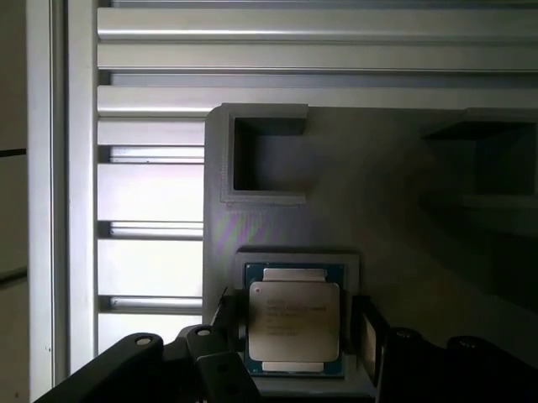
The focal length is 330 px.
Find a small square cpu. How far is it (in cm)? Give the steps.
Location: (294, 297)
Endpoints: (292, 375), (293, 263)
Apparent size = √((293 − 292)² + (375 − 263)²) = 112 px
True size ≈ 5.2 cm
Depth = focal length × true size ÷ apparent size = 330 × 5.2 ÷ 112 = 15.3 cm
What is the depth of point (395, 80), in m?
0.170
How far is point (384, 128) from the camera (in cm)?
16.4
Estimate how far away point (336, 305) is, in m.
0.156
